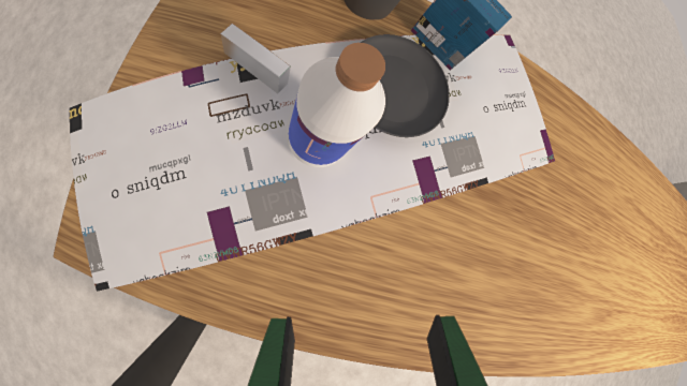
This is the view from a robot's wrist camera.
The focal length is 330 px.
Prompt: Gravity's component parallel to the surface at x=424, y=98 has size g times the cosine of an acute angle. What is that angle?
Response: 87 degrees

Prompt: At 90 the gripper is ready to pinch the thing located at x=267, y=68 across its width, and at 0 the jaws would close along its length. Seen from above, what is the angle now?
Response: 37 degrees

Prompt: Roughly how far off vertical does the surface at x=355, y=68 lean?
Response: 90 degrees

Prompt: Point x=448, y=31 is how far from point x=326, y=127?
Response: 250 mm

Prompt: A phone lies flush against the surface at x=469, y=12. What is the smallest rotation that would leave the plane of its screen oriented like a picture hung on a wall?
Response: 1 degree

